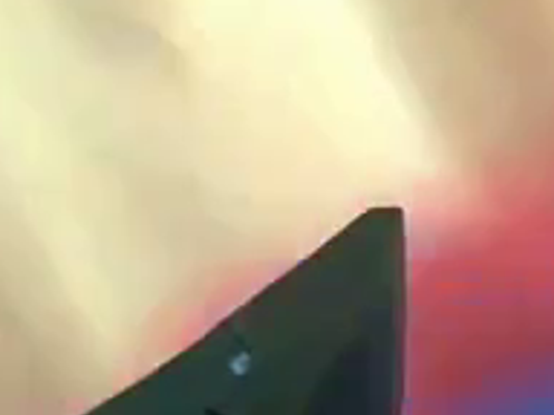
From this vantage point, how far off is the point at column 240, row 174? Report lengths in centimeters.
20.6
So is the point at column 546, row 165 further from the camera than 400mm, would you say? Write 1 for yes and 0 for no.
0
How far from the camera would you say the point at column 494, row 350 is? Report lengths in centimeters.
19.6
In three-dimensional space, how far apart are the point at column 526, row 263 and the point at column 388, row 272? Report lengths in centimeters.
11.5
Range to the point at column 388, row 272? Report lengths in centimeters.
9.0
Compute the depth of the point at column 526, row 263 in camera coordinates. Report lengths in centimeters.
19.7
